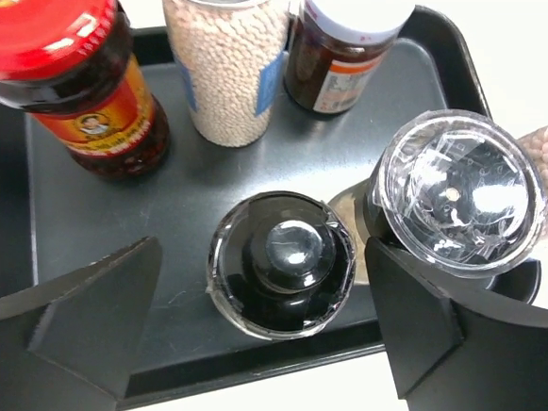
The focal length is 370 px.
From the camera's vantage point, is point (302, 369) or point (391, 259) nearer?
point (391, 259)

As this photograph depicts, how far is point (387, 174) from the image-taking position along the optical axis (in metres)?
0.130

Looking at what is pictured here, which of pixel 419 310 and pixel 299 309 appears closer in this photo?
pixel 419 310

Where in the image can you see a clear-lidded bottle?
(460,189)

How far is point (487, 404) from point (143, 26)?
0.308 meters

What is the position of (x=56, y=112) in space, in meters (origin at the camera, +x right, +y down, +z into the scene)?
(-0.093, -0.040, 0.155)

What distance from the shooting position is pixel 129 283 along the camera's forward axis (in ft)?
0.396

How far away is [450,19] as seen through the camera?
0.282 m

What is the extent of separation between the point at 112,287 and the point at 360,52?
0.173m

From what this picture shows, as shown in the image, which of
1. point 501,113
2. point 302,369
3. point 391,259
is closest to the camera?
point 391,259

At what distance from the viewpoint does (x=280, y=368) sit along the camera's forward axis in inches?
8.45

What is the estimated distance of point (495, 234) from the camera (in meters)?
0.129

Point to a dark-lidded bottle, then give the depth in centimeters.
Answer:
[281,263], 11.4 centimeters

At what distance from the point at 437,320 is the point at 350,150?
201 millimetres

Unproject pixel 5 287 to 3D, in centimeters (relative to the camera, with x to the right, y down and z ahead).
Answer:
(-15.8, 4.8, 21.3)

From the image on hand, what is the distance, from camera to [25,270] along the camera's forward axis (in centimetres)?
22.7

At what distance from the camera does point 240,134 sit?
0.244 meters

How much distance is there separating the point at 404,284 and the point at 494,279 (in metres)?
0.196

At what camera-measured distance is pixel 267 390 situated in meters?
0.230
